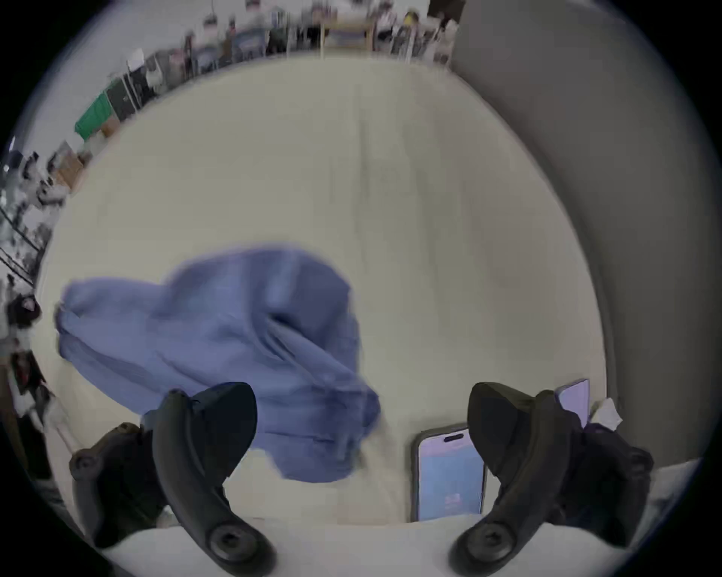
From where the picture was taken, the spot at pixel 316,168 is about 0.251 m away.
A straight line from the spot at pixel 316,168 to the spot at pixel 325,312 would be 0.192 m long.
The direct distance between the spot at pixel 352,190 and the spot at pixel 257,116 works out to 0.295 m.
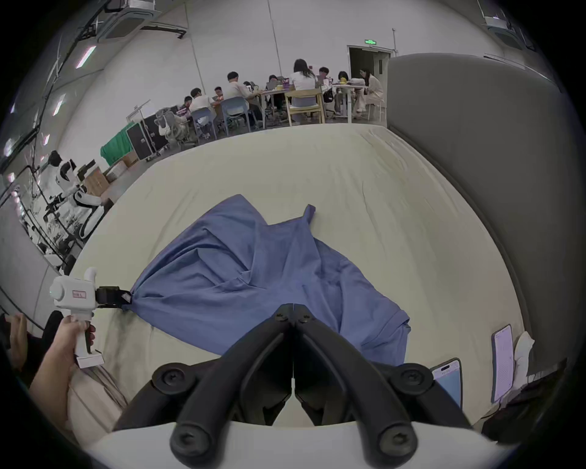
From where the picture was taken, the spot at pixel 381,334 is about 0.221 m away.
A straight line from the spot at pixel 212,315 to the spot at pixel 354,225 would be 0.359 m long.
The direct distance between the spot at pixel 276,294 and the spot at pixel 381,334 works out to 0.191 m.
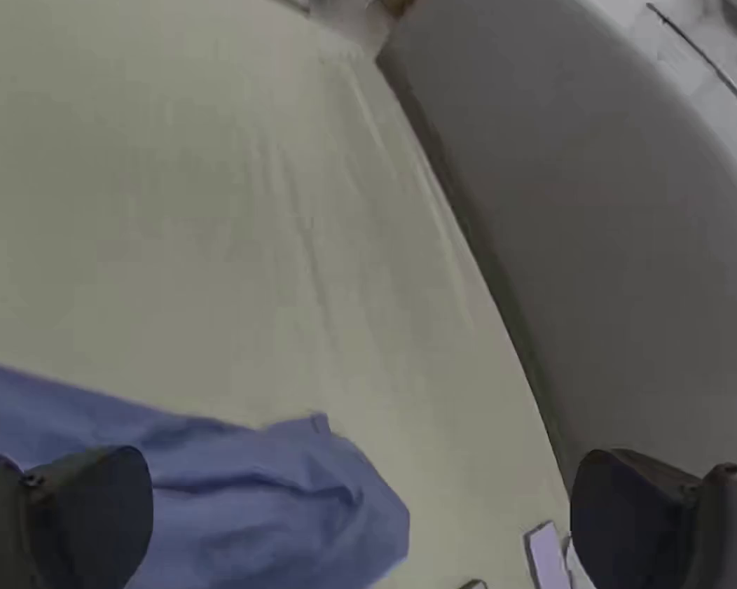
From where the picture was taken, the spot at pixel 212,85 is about 0.515 m away.
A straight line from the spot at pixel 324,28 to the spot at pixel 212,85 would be 0.635 m long.
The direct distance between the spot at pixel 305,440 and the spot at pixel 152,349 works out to 0.158 m.
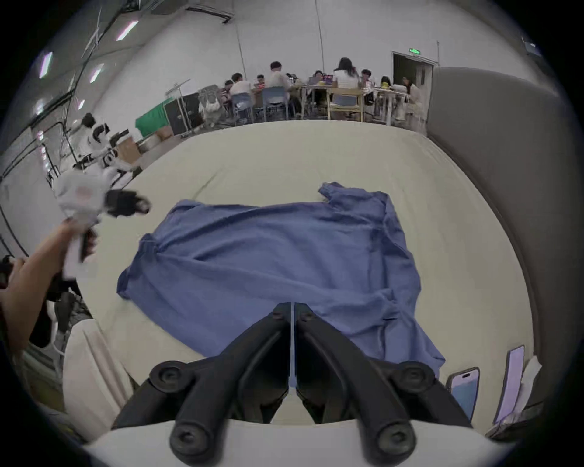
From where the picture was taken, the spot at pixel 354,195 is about 0.366 m away.
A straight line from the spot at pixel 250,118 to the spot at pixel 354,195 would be 4.000 m long.
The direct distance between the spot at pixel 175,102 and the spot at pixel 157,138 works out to 2.915 m.
